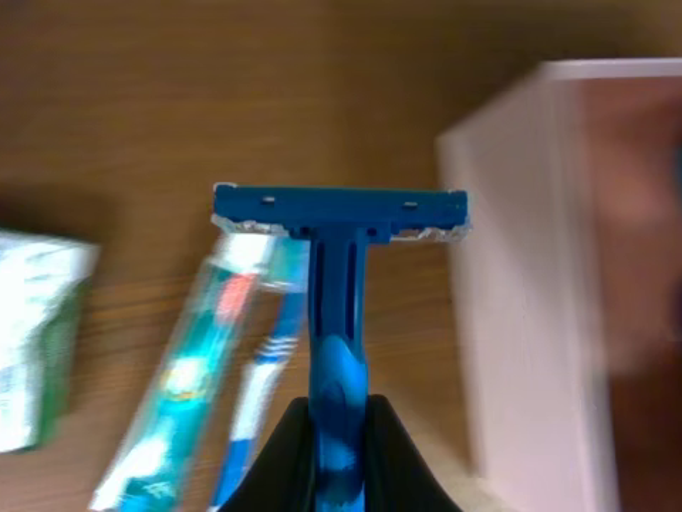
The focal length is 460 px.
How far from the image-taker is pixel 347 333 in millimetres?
87

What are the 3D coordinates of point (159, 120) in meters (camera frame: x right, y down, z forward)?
(-0.087, -0.065, 0.222)

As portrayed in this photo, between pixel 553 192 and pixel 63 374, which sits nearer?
pixel 553 192

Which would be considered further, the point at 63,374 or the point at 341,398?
the point at 63,374

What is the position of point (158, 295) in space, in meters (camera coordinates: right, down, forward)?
(-0.087, 0.019, 0.219)

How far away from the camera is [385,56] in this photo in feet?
0.81

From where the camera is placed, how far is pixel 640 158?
0.900 feet

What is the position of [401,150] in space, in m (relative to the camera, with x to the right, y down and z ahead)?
(0.032, -0.056, 0.245)

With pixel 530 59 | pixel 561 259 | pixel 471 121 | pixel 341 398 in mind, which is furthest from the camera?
pixel 530 59

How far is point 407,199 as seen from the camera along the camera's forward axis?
9.1 cm

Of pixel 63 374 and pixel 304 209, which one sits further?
pixel 63 374

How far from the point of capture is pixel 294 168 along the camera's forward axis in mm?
234

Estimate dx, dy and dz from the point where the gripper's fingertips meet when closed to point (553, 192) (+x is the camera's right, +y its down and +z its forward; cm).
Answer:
(7.9, -5.7, 7.4)

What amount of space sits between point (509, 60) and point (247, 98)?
0.487 feet

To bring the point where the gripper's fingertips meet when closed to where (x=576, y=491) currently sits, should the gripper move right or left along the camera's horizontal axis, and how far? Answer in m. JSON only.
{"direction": "right", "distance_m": 0.089}

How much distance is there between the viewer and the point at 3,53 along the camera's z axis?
0.21 m

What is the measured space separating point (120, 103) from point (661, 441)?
1.155 ft

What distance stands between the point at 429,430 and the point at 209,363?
0.395 feet

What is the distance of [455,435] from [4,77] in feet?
0.92

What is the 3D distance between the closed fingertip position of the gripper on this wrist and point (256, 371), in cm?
13.4

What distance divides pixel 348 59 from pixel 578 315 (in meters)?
0.17

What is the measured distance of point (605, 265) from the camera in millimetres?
267

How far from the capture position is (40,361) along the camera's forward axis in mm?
181

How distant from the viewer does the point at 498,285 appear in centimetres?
21.5

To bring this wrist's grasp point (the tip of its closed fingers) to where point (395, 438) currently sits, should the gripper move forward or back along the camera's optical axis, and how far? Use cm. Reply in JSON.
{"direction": "back", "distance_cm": 2.2}

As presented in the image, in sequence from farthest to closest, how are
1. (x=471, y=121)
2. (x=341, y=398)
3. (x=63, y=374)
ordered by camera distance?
(x=471, y=121) → (x=63, y=374) → (x=341, y=398)

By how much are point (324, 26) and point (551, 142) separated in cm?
13.6
